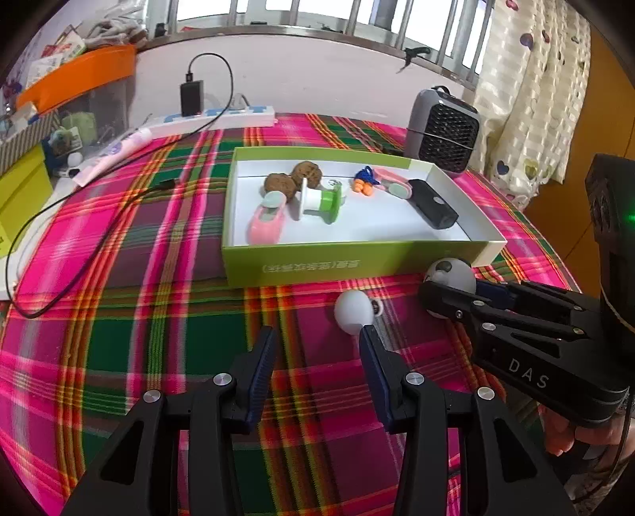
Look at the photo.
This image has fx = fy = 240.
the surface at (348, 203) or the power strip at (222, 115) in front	the surface at (348, 203)
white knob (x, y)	(355, 318)
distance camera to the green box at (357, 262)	153 millimetres
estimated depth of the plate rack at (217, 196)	not in view
